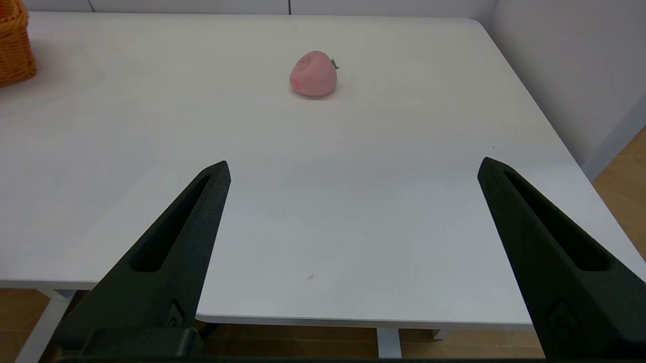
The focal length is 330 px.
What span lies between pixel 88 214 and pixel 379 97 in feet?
1.16

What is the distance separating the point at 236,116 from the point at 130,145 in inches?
4.77

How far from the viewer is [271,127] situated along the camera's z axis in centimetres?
37.1

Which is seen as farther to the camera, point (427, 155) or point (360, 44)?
point (360, 44)

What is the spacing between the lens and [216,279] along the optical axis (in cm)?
24.9

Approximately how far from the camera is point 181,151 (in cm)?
34.1

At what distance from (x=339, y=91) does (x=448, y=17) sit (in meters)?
0.36

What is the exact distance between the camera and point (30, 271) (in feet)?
0.81

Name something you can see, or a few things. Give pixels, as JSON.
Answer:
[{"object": "wood-toned floor", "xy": [623, 182]}, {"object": "white leg", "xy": [388, 347]}]

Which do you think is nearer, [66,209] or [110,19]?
[66,209]

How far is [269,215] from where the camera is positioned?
29.1 centimetres

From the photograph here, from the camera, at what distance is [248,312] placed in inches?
9.17

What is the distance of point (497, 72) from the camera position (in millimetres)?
475

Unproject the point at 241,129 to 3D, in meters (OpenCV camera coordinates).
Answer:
(-0.059, -0.071, 0.366)

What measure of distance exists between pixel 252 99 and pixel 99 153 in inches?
7.32

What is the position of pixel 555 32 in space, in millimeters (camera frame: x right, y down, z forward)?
(356, -219, 420)

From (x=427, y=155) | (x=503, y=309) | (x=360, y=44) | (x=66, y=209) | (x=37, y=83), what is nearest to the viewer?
(x=503, y=309)

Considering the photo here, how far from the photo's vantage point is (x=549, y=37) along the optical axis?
16.98 inches
